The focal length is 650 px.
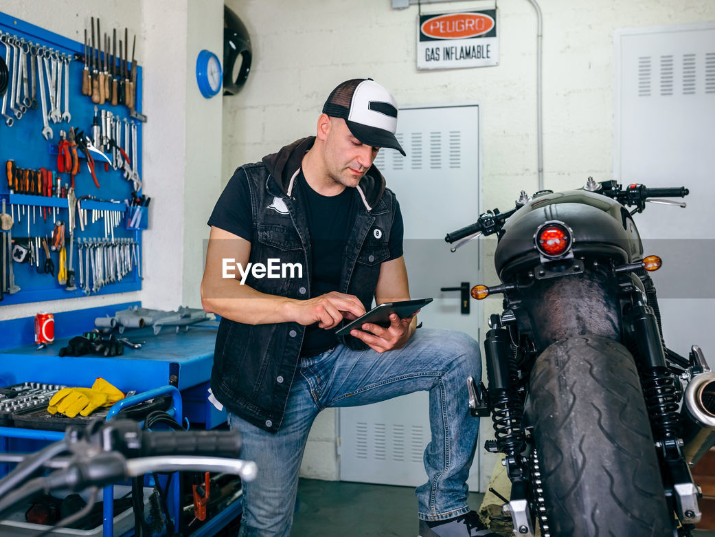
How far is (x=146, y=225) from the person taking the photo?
3360 millimetres

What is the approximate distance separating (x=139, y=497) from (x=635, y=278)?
1475 mm

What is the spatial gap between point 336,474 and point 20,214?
7.51ft

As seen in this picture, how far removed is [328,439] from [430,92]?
2124mm

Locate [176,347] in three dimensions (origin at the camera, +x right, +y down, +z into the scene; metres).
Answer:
(-0.75, 0.33, 2.68)

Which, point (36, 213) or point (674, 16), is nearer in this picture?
point (36, 213)

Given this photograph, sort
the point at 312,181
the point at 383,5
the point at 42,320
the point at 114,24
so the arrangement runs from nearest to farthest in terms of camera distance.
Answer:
the point at 312,181 → the point at 42,320 → the point at 114,24 → the point at 383,5

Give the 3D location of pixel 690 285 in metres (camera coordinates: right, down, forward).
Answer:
(1.75, 0.09, 3.49)

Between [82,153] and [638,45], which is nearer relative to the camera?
[82,153]

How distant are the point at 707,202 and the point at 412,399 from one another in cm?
189

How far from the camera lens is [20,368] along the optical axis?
8.14ft

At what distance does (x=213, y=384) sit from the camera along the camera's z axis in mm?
2001

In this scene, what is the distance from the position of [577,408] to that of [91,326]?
99.1 inches

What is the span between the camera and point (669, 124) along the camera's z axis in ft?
11.5

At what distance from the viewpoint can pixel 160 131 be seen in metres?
3.42

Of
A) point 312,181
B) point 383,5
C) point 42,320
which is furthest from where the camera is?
point 383,5

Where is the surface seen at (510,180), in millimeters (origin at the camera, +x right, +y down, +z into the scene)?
(855, -492, 3681)

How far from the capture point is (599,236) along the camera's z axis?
1.39 meters

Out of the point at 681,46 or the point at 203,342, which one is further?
the point at 681,46

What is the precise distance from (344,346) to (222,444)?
122cm

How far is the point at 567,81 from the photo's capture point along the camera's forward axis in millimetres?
3608

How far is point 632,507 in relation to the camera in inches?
41.9

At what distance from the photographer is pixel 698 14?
346 centimetres
